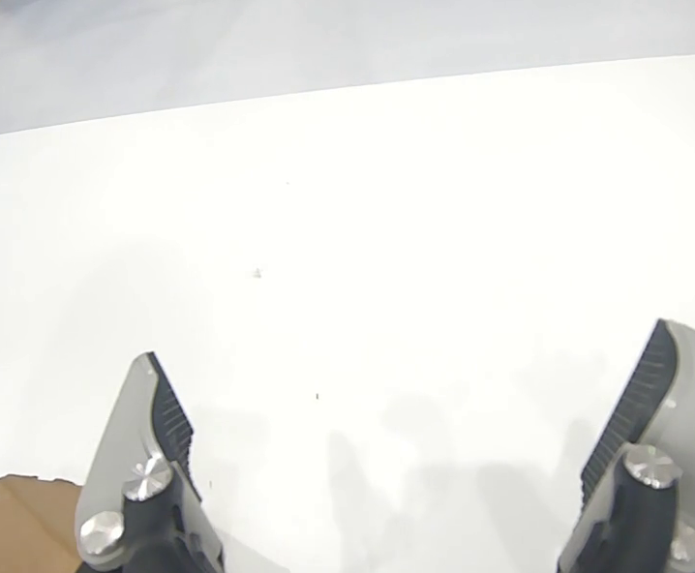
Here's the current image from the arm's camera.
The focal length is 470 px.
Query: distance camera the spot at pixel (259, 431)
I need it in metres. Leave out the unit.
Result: 0.27
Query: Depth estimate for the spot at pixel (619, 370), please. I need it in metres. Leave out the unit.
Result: 0.22
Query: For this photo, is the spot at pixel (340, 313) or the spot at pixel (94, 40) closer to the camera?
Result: spot at pixel (340, 313)
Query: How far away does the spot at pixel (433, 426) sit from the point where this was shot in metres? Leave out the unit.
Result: 0.24
